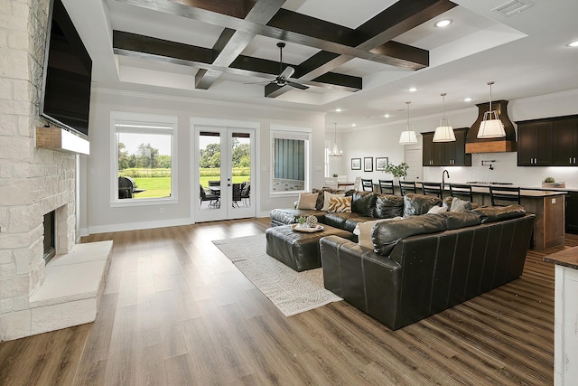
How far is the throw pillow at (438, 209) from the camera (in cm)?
392.4
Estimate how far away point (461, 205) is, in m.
3.949
